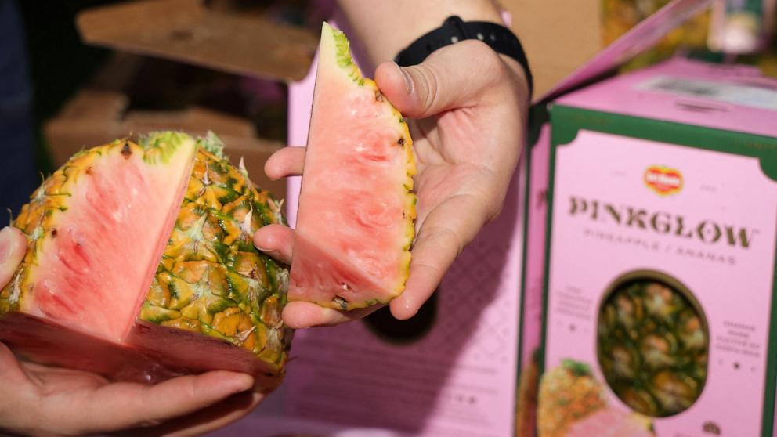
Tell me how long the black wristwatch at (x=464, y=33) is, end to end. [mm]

close to 65 mm

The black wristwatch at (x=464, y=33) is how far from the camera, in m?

Maybe 0.651 m.

